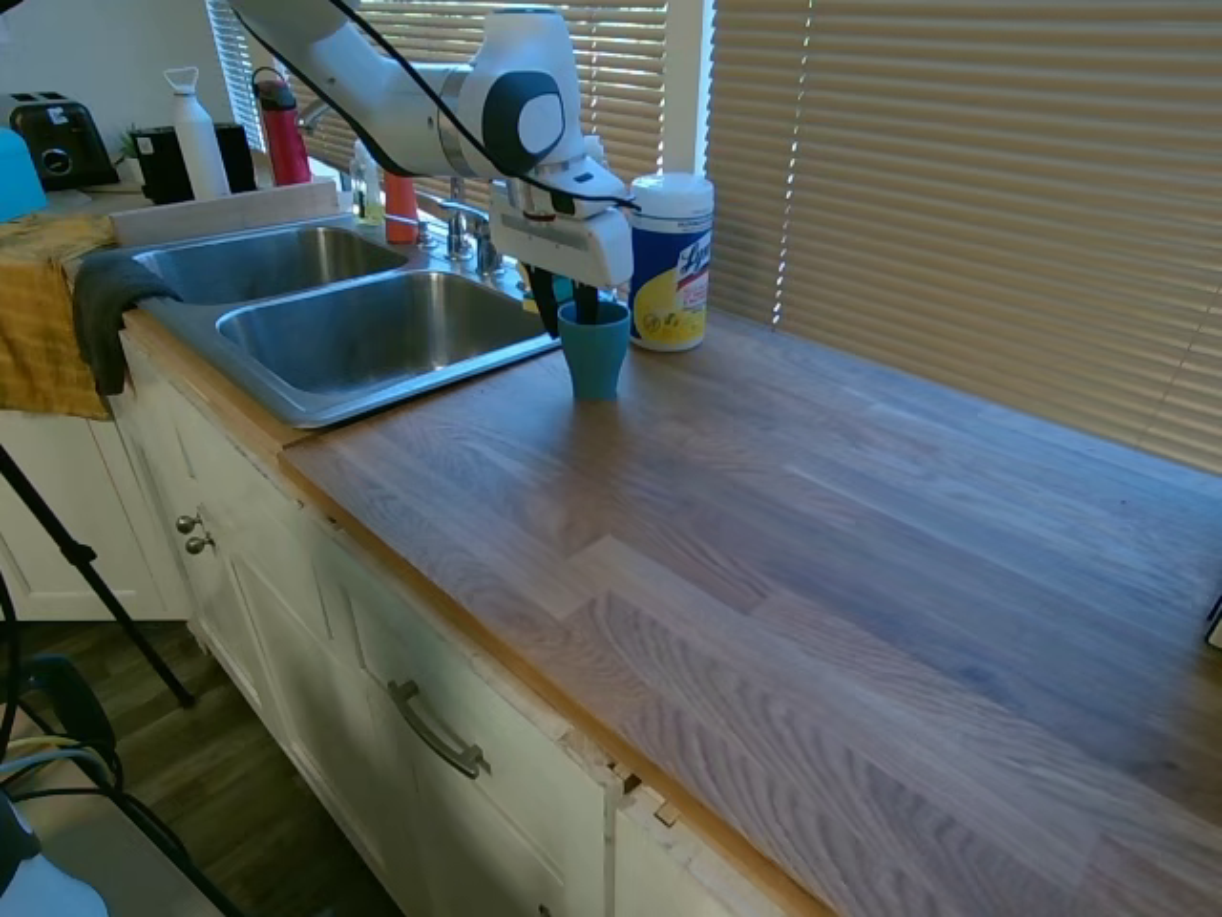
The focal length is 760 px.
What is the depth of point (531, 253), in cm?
83.5
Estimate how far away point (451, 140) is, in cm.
64.2
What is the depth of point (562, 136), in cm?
68.4
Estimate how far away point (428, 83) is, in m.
0.64
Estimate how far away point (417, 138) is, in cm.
65.8
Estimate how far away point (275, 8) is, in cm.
45.7
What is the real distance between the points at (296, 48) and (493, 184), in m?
0.33
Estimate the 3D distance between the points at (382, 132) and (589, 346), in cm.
31.1
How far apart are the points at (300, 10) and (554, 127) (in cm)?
25.2
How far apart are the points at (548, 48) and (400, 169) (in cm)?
17.2
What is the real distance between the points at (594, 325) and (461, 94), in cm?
29.3
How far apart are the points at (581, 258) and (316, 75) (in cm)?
29.0
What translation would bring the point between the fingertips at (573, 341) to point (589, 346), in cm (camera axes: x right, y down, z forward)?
1.9, 1.1, -2.8
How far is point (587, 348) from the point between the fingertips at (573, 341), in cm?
3.6
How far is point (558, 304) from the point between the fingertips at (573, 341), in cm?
4.6
